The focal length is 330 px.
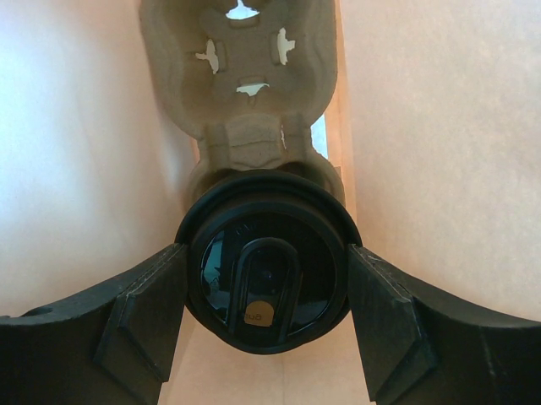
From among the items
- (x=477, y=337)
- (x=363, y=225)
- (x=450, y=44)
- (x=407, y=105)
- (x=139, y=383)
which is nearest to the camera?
(x=477, y=337)

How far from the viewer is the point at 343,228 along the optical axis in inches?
5.38

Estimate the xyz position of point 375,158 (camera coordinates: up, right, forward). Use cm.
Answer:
(2.2, 5.5, 17.1)

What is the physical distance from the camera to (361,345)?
11.7 cm

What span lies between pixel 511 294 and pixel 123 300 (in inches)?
6.56

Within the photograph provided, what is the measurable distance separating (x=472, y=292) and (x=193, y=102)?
0.552 feet

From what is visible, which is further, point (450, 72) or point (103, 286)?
point (450, 72)

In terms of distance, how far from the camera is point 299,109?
16.3cm

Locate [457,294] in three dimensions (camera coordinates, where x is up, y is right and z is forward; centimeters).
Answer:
(-4.8, 9.8, 17.1)

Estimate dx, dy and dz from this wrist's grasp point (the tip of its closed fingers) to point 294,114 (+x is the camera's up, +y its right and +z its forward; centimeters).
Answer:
(6.1, 1.6, 1.4)

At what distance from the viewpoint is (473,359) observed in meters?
0.05

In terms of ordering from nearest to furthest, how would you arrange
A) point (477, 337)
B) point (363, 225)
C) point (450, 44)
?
point (477, 337), point (450, 44), point (363, 225)

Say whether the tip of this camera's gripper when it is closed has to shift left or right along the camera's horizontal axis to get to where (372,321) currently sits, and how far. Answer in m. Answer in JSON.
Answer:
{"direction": "right", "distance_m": 0.035}

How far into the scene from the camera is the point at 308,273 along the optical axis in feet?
0.43

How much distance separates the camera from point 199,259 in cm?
13.1

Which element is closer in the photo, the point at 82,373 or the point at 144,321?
the point at 82,373

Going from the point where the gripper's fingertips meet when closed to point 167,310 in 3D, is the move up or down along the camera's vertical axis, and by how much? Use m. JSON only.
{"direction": "down", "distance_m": 0.018}

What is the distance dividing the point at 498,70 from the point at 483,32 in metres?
0.01

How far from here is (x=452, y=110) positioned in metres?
0.14

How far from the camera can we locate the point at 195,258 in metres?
0.13

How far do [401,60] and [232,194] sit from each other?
0.09 meters

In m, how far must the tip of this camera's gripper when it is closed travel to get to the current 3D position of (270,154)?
0.04

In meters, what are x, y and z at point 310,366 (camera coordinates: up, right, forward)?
(-0.100, 0.025, 0.200)

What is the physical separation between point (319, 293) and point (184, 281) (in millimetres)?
54

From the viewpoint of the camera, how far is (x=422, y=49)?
0.14m

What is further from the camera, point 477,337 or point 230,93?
point 230,93

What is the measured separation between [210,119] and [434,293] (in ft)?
0.40
